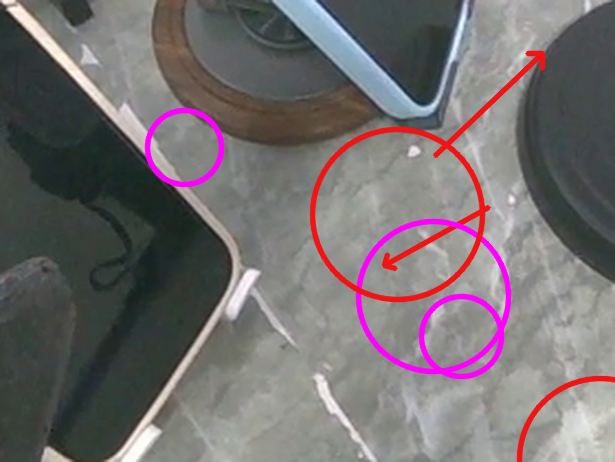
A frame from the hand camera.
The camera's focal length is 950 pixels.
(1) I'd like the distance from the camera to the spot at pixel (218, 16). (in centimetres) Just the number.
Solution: 32.2
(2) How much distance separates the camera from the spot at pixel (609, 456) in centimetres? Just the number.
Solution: 27.0
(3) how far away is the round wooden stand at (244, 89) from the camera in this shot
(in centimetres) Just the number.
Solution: 31.2
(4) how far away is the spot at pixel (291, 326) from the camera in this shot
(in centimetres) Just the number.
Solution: 28.9
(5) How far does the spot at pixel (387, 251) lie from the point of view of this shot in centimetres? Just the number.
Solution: 29.8
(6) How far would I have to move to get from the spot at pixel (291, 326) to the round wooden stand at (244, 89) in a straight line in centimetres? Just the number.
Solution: 8.0
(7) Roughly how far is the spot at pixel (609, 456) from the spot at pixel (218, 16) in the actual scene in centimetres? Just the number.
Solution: 18.8
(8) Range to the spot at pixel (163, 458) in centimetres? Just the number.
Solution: 27.6
